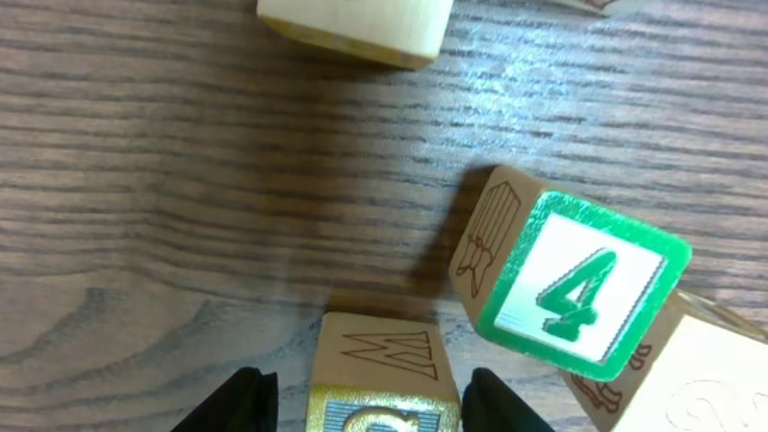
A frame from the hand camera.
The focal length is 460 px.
- I need the offset from my fingertips to the green-faced cube along my own left/right, up/down and forward/back axes. [cm]
- 3.8 cm to the right, 3.0 cm up and 0.1 cm back from the fingertips.
